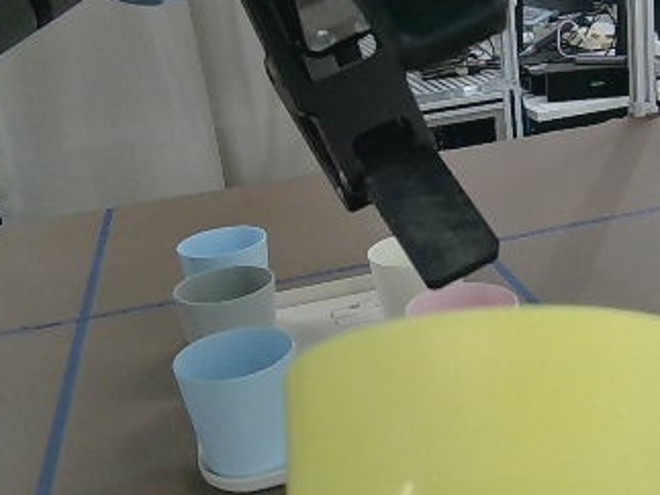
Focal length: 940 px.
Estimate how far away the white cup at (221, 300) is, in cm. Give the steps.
Physical size ≈ 7.1 cm
Edges: (178, 309), (275, 291)
Size in pixels = √((275 − 178)² + (309 − 291)²) = 99 px
Depth = focal length × physical size / size in pixels = 940 × 7.1 / 99 = 67.4 cm
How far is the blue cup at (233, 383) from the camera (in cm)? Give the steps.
Physical size ≈ 9.5 cm
Edges: (233, 330), (233, 477)
Size in pixels = 477 − 330 = 147 px
Depth = focal length × physical size / size in pixels = 940 × 9.5 / 147 = 60.7 cm
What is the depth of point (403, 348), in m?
0.116
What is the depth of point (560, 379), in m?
0.111
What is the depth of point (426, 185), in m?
0.315
